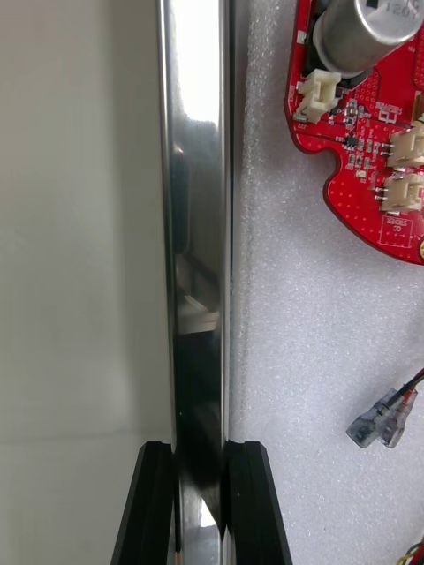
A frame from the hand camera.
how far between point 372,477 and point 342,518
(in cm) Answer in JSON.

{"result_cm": 2.6}

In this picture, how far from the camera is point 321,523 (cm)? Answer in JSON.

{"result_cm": 16.9}

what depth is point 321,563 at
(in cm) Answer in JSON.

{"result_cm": 17.5}

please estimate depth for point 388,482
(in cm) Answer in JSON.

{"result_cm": 16.9}

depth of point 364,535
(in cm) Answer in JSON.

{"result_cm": 17.6}

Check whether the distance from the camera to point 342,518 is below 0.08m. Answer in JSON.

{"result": false}

